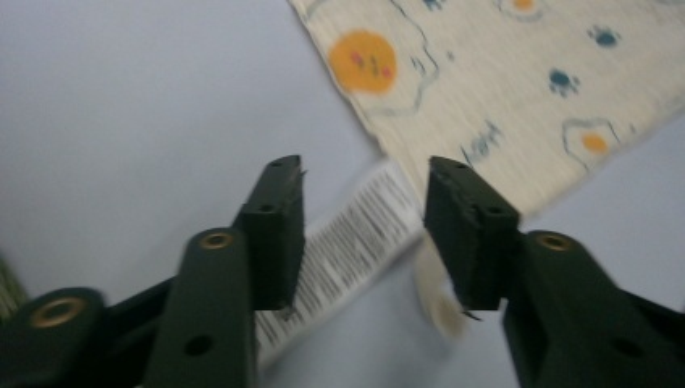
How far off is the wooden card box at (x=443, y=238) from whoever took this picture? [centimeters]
I don't see a wooden card box.
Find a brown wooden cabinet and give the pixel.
There isn't a brown wooden cabinet in this view.
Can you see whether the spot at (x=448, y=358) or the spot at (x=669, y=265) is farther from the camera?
I'd go with the spot at (x=669, y=265).
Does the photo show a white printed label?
Yes
